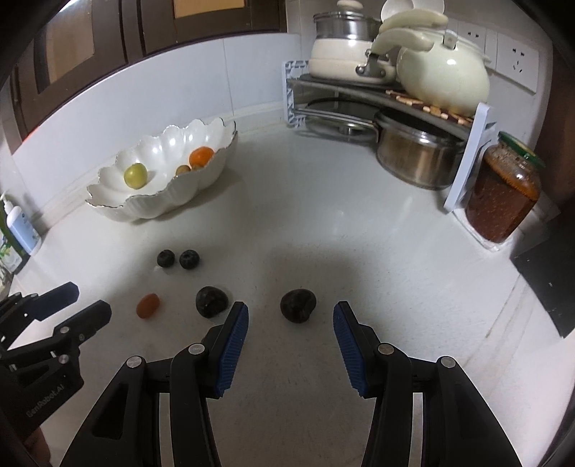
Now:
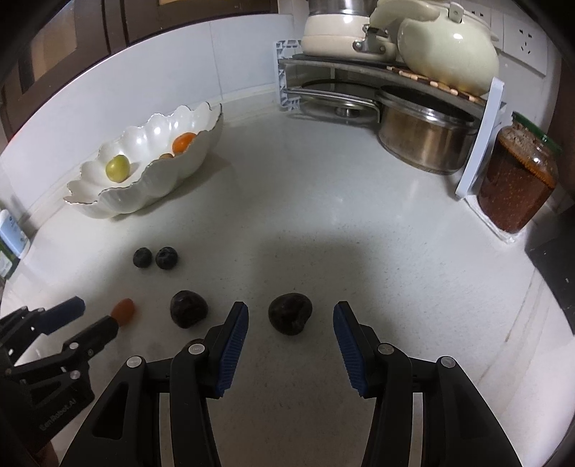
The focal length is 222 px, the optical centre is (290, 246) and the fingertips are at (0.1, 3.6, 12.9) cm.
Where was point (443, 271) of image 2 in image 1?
[429, 275]
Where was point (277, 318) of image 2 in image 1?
[288, 309]
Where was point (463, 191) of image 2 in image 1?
[450, 205]
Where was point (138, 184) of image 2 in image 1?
[163, 193]
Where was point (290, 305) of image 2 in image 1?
[298, 298]
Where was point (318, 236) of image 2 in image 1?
[321, 244]
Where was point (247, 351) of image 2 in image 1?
[252, 348]
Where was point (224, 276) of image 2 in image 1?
[240, 276]
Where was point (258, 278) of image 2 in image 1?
[270, 278]
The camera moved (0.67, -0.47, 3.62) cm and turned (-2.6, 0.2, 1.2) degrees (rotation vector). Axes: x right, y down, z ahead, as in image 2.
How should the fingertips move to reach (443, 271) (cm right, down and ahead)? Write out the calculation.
In image 1: (429, 275)
Lens distortion: too large to triangulate
Estimated depth: about 16.7 cm
Right of the camera: about 14.0 cm
Down from the camera: about 2.3 cm
From the fingertips = (right, down, depth) - fingertips = (14.0, 2.3, 16.7) - (0.1, 3.6, 12.9) = (13.9, -1.3, 3.8) cm
If I closed now, would that point be between the fingertips? no
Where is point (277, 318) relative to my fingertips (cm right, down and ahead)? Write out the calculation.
In image 1: (288, 309)
Lens distortion: small
With the camera's turn undone = (288, 309) rotated by (2.6, -0.2, -1.2) degrees = (288, 298)
Parallax in y = 298 - 318 = -20 px
Pixels from centre = 298 - 246 = 52 px
Depth = (focal length * move down - pixels from centre * move ahead) / parallax = (222 * (-0.47) - 52 * 3.62) / (-20) = (-104.34 - 188.24) / (-20) = -292.58 / (-20) = 14.6 cm
Right of the camera: about -0.9 cm
Down from the camera: about 4.9 cm
From the fingertips = (right, down, depth) - fingertips = (-0.9, 4.9, 14.6) - (0.1, 3.6, 12.9) = (-1.0, 1.3, 1.7) cm
If I closed now, would that point be between the fingertips? maybe
